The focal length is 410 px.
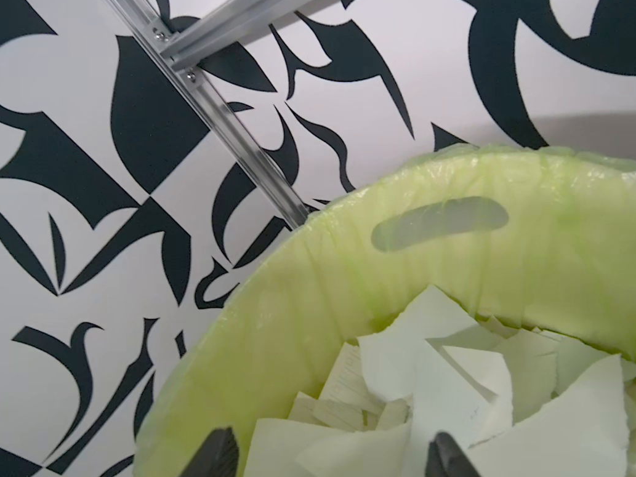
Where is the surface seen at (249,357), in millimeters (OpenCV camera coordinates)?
(-42, 68, 263)

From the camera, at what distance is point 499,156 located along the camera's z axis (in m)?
0.203

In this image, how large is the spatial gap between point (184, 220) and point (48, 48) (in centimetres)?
25.0

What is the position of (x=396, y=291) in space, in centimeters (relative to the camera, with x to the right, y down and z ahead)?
(5.5, 3.4, 28.8)

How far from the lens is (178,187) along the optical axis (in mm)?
600

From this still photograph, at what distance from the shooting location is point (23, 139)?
49.2cm

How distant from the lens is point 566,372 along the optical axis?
9.43 inches

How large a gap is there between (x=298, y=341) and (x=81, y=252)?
39.1 centimetres

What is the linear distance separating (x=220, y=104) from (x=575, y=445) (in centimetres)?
54.4

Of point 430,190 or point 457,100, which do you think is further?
point 457,100

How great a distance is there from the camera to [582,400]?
20.0 centimetres

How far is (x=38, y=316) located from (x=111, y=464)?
0.739 feet

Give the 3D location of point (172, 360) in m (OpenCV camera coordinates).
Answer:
(-0.212, 0.165, 0.634)

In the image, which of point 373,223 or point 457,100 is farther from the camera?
point 457,100

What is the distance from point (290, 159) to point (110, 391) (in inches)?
15.09

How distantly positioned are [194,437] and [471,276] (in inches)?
7.41

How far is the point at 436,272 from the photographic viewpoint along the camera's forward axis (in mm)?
277

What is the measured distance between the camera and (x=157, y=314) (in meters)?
0.611

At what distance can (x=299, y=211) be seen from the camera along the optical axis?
687 mm

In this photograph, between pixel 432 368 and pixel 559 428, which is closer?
pixel 559 428

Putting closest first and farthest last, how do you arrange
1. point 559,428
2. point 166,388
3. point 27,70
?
point 559,428
point 166,388
point 27,70

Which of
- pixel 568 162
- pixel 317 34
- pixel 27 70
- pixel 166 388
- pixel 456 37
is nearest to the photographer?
pixel 568 162

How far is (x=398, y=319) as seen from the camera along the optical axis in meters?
0.283
